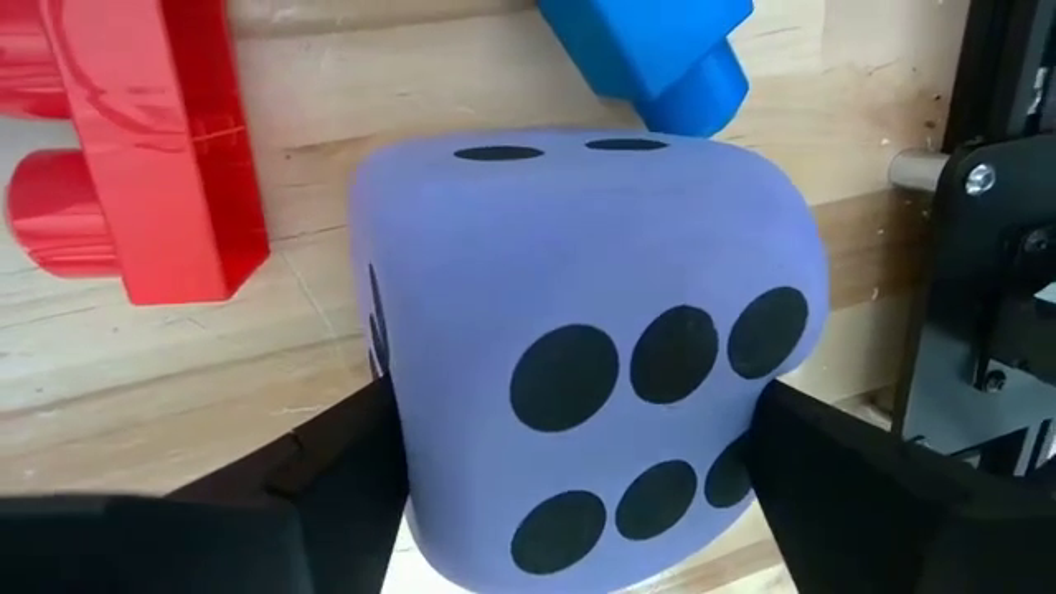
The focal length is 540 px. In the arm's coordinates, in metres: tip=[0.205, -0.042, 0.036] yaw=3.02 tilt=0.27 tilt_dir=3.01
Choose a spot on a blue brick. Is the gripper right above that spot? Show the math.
Blue brick: pixel (650, 60)
Going straight down, the gripper lands at: (580, 390)
Error right in the picture ~ 0.021 m
Error up in the picture ~ 0.063 m
Picture right, in the arm's axes = (cos(yaw), sin(yaw)) = (cos(3.02), sin(3.02)) = (-0.993, 0.121)
Picture up, in the arm's axes = (-sin(yaw), cos(yaw)) = (-0.121, -0.993)
Move = error right * picture right + error up * picture up = 0.021 * (-0.993, 0.121) + 0.063 * (-0.121, -0.993) = (-0.028, -0.060) m
New position = tip + move = (0.205, -0.042) + (-0.028, -0.060) = (0.177, -0.102) m
Distance to move = sqrt((-0.028)**2 + (-0.060)**2) = 0.066 m
Lined up (within 0.02 m)? 0.066 >= 0.02, so no
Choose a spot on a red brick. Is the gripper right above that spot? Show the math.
Red brick: pixel (142, 149)
Going straight down, the gripper lands at: (580, 390)
Error right in the picture ~ -0.073 m
Error up in the picture ~ 0.047 m
Picture right, in the arm's axes = (cos(yaw), sin(yaw)) = (cos(3.02), sin(3.02)) = (-0.993, 0.121)
Picture up, in the arm's axes = (-sin(yaw), cos(yaw)) = (-0.121, -0.993)
Move = error right * picture right + error up * picture up = -0.073 * (-0.993, 0.121) + 0.047 * (-0.121, -0.993) = (0.067, -0.056) m
New position = tip + move = (0.205, -0.042) + (0.067, -0.056) = (0.272, -0.098) m
Distance to move = sqrt(0.067**2 + (-0.056)**2) = 0.087 m
Lined up (within 0.02 m)? 0.087 >= 0.02, so no
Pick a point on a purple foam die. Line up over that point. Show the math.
Purple foam die: pixel (596, 330)
Going straight down, the gripper lands at: (580, 390)
Error right in the picture ~ -0.008 m, ignoring height (the point only appears right of the landing spot because of the viewpoint)
Error up in the picture ~ 0.026 m
Picture right, in the arm's axes = (cos(yaw), sin(yaw)) = (cos(3.02), sin(3.02)) = (-0.993, 0.121)
Picture up, in the arm's axes = (-sin(yaw), cos(yaw)) = (-0.121, -0.993)
Move = error right * picture right + error up * picture up = -0.008 * (-0.993, 0.121) + 0.026 * (-0.121, -0.993) = (0.005, -0.027) m
New position = tip + move = (0.205, -0.042) + (0.005, -0.027) = (0.210, -0.069) m
Distance to move = sqrt(0.005**2 + (-0.027)**2) = 0.027 m
Lined up to begin with (within 0.02 m)? 0.027 >= 0.02, so no
